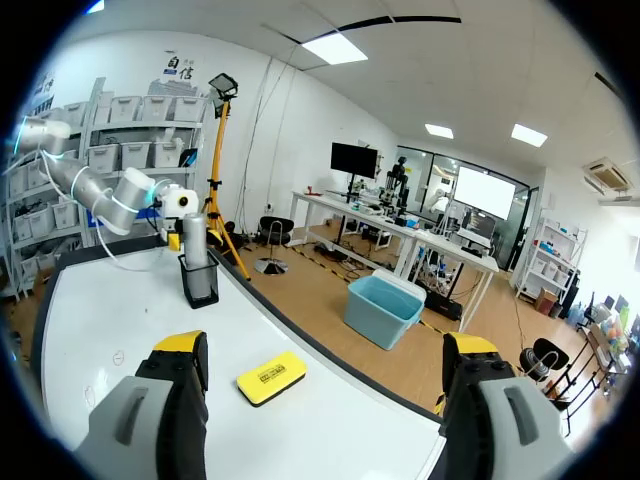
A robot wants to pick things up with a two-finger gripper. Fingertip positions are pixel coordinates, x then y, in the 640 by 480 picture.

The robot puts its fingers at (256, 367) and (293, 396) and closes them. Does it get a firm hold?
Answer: Yes

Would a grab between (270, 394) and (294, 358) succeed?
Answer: No

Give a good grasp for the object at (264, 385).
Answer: [[258, 363], [294, 398]]

